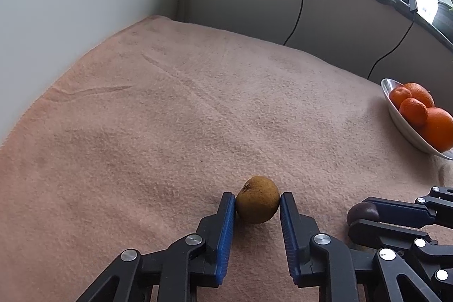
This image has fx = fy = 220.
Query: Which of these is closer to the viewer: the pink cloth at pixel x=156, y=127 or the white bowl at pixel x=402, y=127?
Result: The pink cloth, it seems.
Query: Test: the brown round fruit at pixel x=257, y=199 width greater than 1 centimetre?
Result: yes
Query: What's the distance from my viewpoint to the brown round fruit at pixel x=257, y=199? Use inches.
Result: That's 4.5 inches.
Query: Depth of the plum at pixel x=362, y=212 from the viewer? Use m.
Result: About 0.131 metres.
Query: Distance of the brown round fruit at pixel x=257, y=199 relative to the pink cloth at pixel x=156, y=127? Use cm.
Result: About 9.9 centimetres apart.
